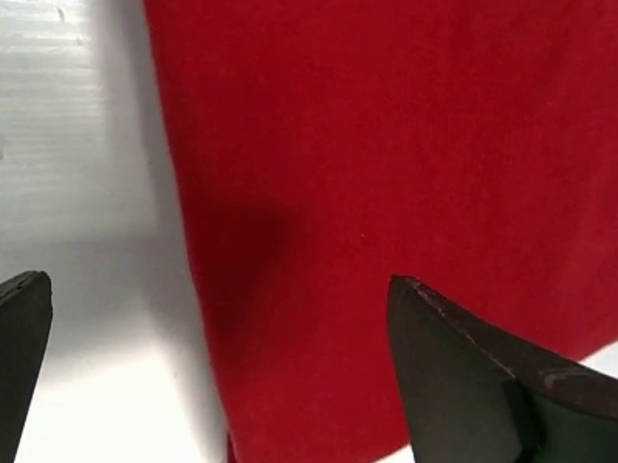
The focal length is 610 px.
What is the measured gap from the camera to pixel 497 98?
21.9 centimetres

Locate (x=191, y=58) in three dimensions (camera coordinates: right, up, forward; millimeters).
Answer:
(-31, 45, 156)

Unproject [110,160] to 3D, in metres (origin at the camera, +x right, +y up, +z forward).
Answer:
(-0.058, 0.021, 0.171)

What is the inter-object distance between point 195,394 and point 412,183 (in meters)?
0.116

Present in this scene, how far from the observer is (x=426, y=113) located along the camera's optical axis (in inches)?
8.01

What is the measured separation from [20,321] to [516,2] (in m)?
0.179

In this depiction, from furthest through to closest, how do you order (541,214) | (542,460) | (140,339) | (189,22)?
(541,214) > (140,339) > (189,22) > (542,460)

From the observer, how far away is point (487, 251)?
25.2 cm

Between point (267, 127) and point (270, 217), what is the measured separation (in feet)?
0.092

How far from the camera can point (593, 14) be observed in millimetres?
228

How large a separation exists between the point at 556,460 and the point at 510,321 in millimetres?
216

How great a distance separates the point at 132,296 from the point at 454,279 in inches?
4.94

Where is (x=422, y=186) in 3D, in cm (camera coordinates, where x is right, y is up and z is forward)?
(3.8, 1.6, 21.6)

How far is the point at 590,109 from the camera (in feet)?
0.817

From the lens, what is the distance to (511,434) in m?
0.085

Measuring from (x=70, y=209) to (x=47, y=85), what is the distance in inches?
1.48

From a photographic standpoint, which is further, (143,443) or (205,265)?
(143,443)

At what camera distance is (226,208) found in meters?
0.178

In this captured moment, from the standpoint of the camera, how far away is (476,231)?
24.3 cm

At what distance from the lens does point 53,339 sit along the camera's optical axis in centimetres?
18.9

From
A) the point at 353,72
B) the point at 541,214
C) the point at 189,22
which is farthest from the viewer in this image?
the point at 541,214

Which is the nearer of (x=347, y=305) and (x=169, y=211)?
(x=169, y=211)

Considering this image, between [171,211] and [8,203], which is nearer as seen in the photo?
[8,203]
